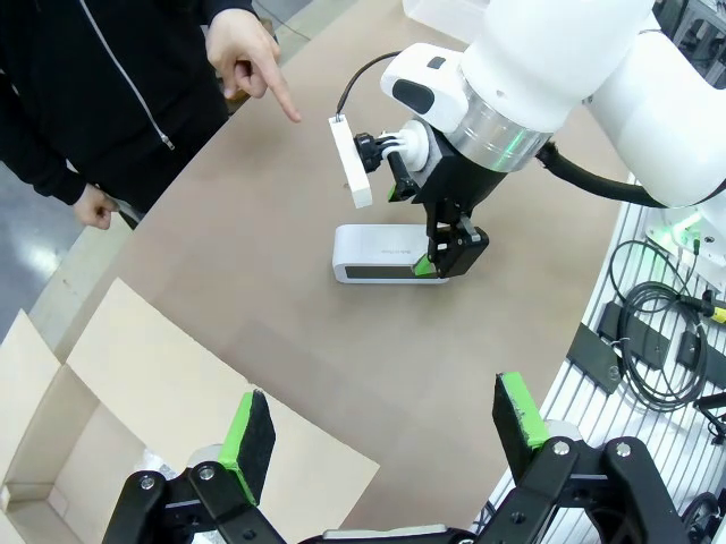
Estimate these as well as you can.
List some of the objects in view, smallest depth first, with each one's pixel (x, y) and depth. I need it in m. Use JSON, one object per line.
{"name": "open cardboard box", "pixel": [134, 383], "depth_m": 0.365}
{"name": "white rectangular device", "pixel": [379, 254], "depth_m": 0.441}
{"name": "coiled black cable", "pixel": [652, 297], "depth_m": 0.614}

